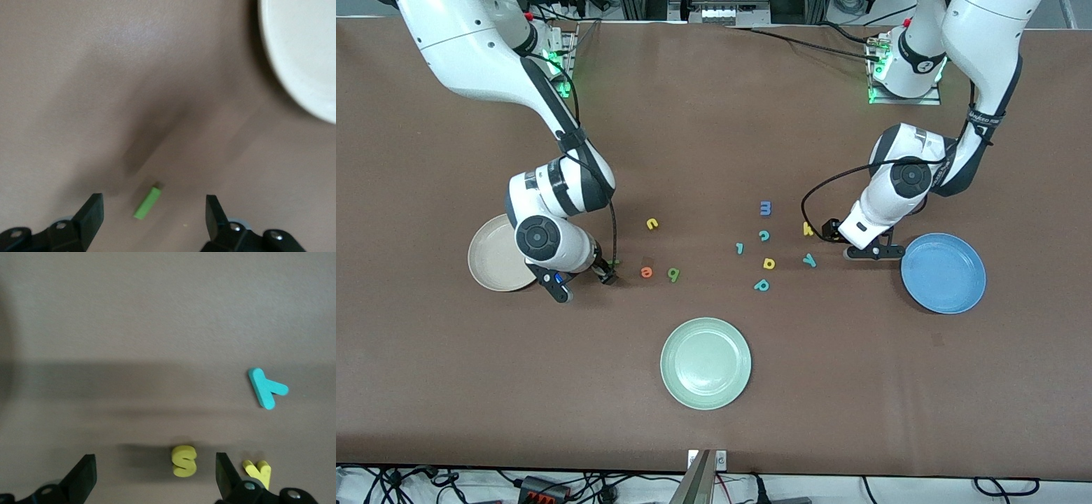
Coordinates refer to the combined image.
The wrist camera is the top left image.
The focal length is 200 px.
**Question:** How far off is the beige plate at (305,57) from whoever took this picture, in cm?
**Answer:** Estimated at 16.4 cm.

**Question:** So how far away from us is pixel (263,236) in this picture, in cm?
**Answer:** Estimated at 10.0 cm.

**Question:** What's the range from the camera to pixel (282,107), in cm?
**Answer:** Estimated at 17.8 cm.

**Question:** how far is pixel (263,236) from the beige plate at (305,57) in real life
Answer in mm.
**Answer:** Straight line: 143 mm.

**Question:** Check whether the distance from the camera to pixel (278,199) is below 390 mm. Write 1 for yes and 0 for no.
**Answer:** 1

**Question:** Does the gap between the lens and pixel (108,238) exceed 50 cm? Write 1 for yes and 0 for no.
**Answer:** 0

